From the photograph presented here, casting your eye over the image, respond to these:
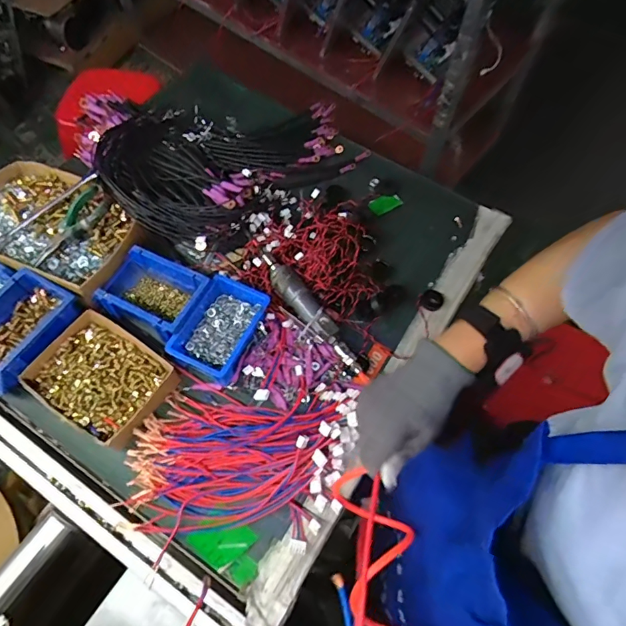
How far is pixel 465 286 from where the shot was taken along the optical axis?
76.3cm

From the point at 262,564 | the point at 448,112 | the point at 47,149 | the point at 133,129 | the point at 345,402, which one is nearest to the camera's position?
the point at 262,564

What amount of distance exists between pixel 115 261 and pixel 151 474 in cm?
33.0

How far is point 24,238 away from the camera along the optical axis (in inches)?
28.66

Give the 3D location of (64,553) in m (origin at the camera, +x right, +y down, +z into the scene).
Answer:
(-0.411, 0.399, 0.736)

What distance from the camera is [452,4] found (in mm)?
1153

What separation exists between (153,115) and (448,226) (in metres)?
0.592

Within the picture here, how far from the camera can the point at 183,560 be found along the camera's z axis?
1.851ft

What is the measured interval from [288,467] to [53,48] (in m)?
2.186

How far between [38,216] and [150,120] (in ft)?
0.884

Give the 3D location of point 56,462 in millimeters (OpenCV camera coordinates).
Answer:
(-362, 212, 627)

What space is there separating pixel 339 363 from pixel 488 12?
108.5 cm

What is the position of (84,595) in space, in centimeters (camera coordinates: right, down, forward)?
(-38.0, 46.9, 73.7)

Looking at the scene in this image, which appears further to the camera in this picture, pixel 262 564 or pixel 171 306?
pixel 171 306

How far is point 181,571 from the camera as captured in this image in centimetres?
57.6

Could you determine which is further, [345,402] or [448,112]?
[448,112]

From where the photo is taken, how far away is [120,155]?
0.807m

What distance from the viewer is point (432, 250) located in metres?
0.812

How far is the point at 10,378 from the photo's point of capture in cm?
60.5

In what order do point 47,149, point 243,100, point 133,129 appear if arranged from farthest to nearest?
point 47,149 → point 243,100 → point 133,129

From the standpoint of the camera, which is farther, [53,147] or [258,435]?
[53,147]

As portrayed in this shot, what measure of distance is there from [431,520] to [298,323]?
0.326 metres

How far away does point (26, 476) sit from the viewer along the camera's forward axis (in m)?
0.614
